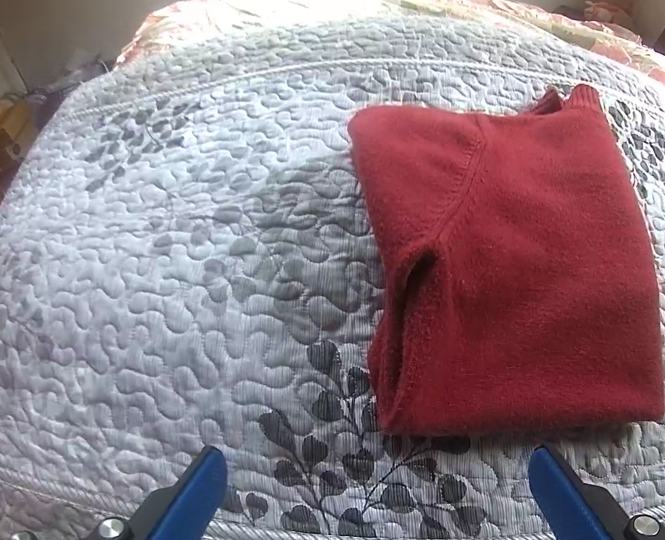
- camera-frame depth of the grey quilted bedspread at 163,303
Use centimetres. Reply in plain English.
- Looks like 27.7 cm.
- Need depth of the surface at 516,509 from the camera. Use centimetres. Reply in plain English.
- It's about 19.1 cm away.
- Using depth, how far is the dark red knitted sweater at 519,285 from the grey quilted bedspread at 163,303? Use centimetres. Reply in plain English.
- About 25.9 cm, straight-line.
